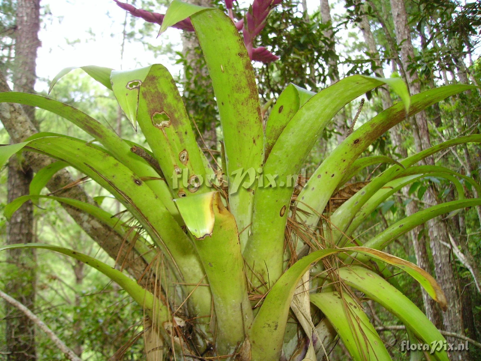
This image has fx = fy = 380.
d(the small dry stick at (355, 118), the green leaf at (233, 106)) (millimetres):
255
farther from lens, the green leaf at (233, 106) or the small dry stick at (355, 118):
small dry stick
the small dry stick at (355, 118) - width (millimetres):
6
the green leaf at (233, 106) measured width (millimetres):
61
